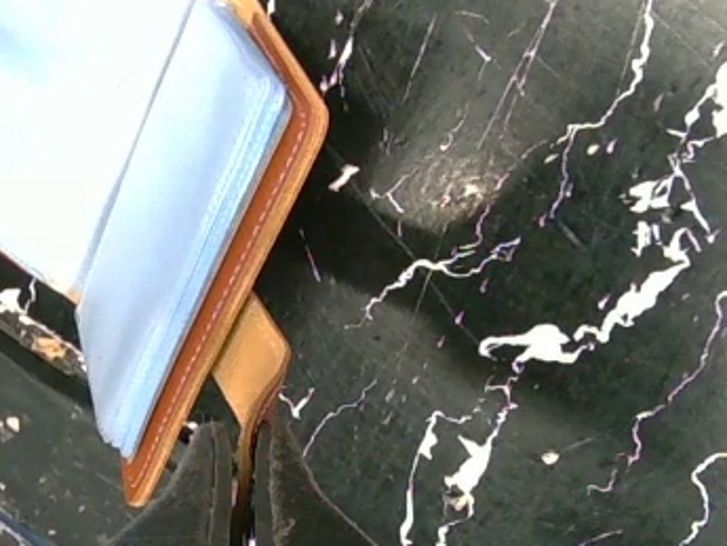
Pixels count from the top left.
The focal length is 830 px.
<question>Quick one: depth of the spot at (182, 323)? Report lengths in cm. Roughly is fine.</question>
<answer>17 cm</answer>
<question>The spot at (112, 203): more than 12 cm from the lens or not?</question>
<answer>Yes</answer>
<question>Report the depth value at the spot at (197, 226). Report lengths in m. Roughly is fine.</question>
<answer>0.17 m</answer>
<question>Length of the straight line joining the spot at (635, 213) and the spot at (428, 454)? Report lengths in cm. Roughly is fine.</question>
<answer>8 cm</answer>
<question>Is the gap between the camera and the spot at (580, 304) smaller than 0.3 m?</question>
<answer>Yes</answer>
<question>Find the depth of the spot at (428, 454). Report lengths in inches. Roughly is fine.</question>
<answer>9 in</answer>
